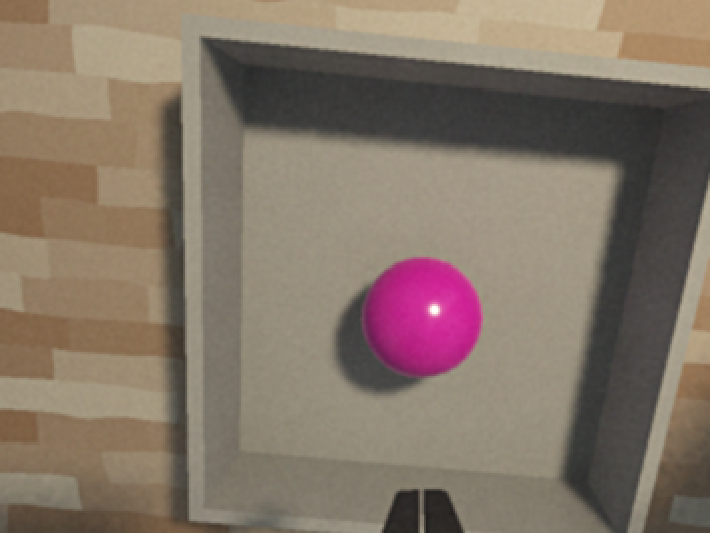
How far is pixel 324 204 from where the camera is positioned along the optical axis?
291mm

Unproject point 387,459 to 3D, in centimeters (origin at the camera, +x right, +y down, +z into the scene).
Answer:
(1.8, 10.9, 30.9)

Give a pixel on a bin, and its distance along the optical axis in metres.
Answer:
(471, 186), 0.282 metres

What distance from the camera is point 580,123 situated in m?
0.272

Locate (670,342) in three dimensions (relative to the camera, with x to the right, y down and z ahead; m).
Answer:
(0.134, 0.032, 0.227)

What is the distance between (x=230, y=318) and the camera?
0.932ft

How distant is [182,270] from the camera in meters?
0.307

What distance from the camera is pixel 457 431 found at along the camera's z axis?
30.3 cm

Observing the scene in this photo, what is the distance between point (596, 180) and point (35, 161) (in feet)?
0.905

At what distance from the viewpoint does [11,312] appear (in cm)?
32.0

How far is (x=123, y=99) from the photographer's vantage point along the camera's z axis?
0.296 m

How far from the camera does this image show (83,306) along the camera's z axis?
0.315 meters

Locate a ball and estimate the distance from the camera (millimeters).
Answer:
[421, 316], 237 millimeters

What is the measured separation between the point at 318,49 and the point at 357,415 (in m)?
0.182
